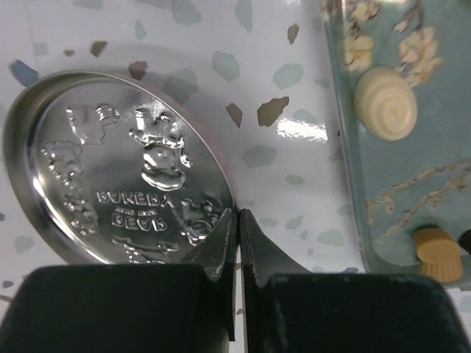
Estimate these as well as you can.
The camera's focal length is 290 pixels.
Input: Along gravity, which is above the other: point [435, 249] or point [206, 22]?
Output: point [435, 249]
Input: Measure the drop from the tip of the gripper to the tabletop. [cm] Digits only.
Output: 3.4
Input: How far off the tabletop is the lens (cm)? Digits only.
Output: 15.4
